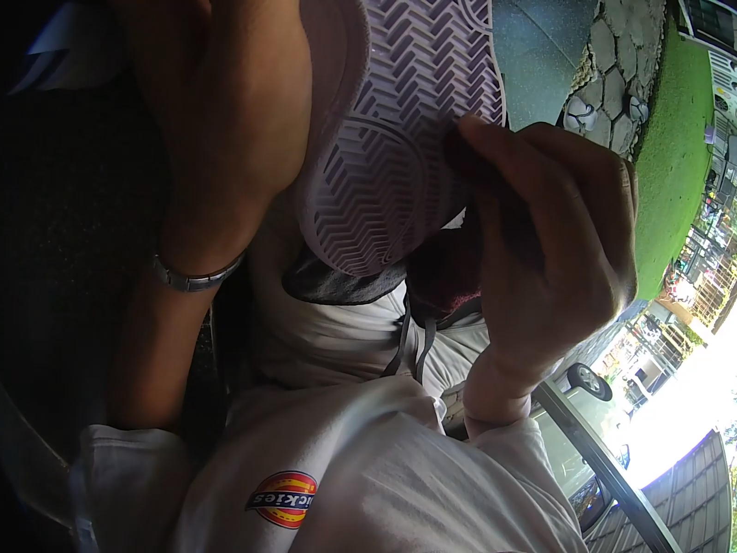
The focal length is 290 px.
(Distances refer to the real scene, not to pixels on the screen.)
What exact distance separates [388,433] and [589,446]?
1.35 meters

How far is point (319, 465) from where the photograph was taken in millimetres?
166

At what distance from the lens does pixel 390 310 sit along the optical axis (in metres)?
0.33

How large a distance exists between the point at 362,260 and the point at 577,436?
1.45 metres

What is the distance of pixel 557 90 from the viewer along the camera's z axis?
14.32 inches

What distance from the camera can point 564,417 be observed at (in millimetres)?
954

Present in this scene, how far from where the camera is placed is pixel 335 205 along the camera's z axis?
0.372 ft

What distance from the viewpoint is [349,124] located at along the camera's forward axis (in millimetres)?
86

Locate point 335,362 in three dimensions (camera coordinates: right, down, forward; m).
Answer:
(-0.041, 0.102, 0.330)

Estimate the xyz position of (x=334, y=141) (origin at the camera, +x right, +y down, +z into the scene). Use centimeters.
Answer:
(-1.2, -4.6, 8.9)

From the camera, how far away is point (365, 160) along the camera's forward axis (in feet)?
0.34

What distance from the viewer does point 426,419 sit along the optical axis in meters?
0.32

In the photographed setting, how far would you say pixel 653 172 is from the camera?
0.86 m

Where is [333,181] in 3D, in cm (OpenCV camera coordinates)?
(-1.4, -3.6, 10.4)
